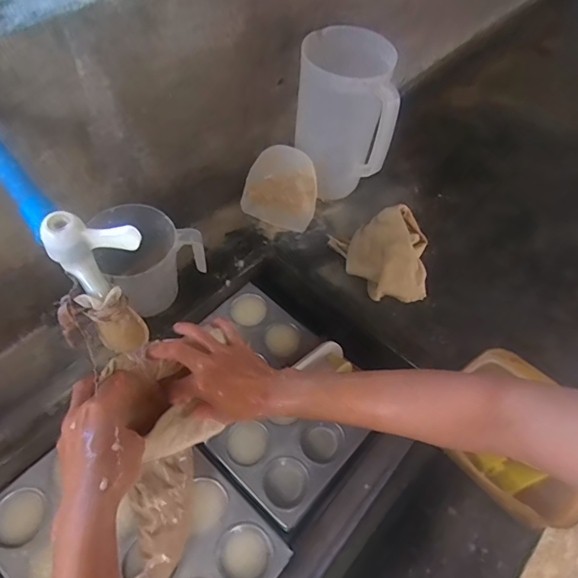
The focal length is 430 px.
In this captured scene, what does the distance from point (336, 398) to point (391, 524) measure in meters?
0.256

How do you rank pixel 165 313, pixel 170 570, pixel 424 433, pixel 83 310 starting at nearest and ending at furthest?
1. pixel 83 310
2. pixel 424 433
3. pixel 170 570
4. pixel 165 313

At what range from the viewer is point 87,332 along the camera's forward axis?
1.103 ft

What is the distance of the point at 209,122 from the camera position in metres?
0.666

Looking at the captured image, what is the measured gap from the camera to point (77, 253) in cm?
30.2

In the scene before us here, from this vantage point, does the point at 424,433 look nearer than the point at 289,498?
Yes

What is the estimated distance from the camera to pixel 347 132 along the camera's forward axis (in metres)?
0.720

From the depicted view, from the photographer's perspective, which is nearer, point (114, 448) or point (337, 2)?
point (114, 448)

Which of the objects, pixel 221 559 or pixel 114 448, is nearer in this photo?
pixel 114 448

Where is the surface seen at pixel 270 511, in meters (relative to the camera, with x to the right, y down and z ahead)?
(-0.025, 0.302, 0.588)

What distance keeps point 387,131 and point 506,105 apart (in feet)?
2.065

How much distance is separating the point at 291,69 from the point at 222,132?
157 millimetres

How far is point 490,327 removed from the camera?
28.00 inches

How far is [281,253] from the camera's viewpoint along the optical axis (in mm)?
757

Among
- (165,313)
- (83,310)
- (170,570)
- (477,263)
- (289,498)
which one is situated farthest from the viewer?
(477,263)

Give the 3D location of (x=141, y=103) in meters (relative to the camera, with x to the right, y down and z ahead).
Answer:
(-0.190, -0.239, 0.560)

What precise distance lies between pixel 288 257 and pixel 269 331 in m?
0.136

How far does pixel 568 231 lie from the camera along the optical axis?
86.6 cm

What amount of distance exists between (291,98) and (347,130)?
12.5 cm

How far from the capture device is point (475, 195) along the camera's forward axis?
2.901 feet

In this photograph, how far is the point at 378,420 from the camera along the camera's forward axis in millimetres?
401

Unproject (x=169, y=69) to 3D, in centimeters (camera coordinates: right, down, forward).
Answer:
(-15.4, -28.2, 55.8)

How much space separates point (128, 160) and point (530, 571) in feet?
4.607
